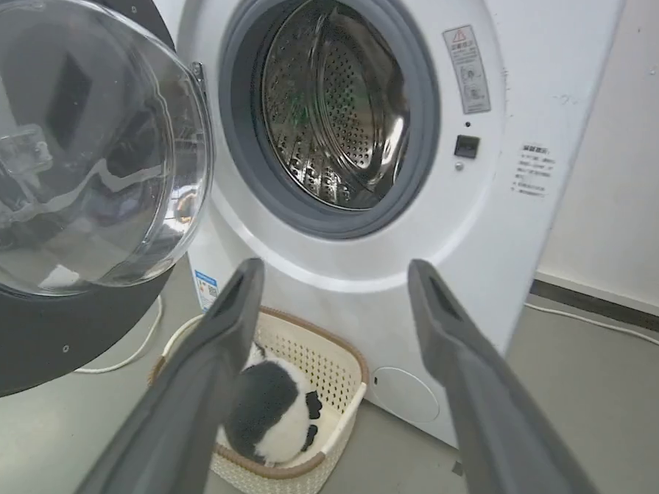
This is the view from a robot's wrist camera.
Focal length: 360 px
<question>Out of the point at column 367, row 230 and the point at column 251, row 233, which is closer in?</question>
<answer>The point at column 367, row 230</answer>
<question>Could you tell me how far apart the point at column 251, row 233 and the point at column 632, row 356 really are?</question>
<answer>About 83.4 cm</answer>
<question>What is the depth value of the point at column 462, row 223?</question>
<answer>About 41.1 cm</answer>
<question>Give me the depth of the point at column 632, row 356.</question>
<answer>About 75.9 cm</answer>
